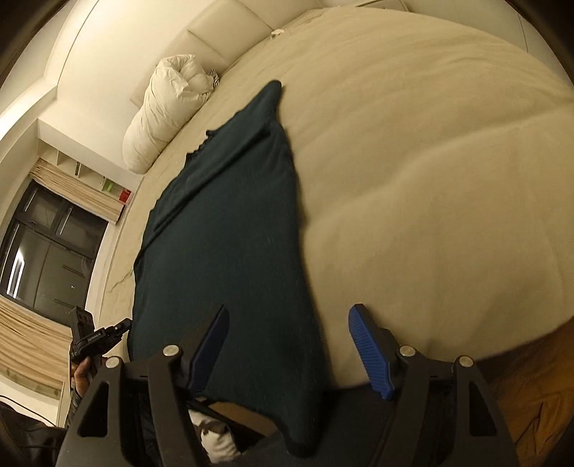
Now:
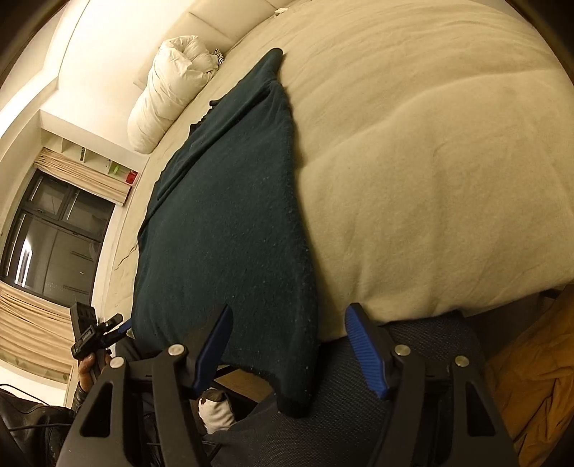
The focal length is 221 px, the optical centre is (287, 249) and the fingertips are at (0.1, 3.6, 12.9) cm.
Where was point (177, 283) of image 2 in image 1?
[177, 322]
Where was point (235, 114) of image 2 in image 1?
[233, 153]
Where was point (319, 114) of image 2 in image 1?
[322, 168]
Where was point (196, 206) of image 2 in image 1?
[195, 247]
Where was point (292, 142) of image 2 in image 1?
[295, 196]
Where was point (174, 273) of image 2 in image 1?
[174, 311]
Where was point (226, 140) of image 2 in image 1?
[225, 181]
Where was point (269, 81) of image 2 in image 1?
[269, 121]
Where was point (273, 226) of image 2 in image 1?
[278, 289]
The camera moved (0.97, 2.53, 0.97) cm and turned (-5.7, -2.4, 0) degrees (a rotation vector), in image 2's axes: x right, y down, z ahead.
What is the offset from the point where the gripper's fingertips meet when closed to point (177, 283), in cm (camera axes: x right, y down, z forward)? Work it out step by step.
In image 1: (177, 322)
Lens distortion: too large to triangulate
Estimated depth ≈ 22.3 cm
Right of the camera ≈ -12.4 cm
Down from the camera ≈ 3.9 cm
From the fingertips = (right, down, depth) - fingertips = (-12.4, 3.9, 22.3) - (0.1, 3.6, 12.9) = (-12.5, 0.3, 9.4) cm
Is that point where the fingertips would close? no
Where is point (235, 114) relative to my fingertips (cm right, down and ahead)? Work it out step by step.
In image 1: (233, 153)
Lens distortion: too large to triangulate
Estimated depth ≈ 25.6 cm
Right of the camera ≈ -7.2 cm
Down from the camera ≈ -18.4 cm
From the fingertips = (right, down, depth) - fingertips = (-7.2, -18.4, 25.6) - (0.1, 3.6, 12.9) = (-7.3, -22.0, 12.7) cm
Is that point where the fingertips would close? no
